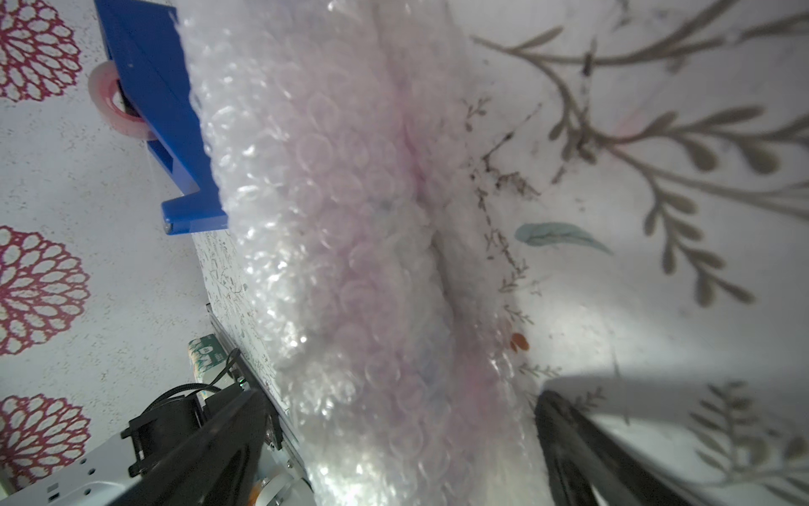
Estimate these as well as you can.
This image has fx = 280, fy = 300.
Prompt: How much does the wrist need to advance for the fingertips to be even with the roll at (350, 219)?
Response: 1.6 centimeters from the fingertips.

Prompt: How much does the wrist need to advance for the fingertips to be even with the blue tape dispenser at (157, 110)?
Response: 14.6 centimeters from the fingertips.

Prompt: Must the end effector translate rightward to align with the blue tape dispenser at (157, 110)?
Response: No.

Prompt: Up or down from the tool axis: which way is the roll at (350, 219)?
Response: The gripper should go up.

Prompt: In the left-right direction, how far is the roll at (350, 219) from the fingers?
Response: 1.6 centimeters to the left, approximately.

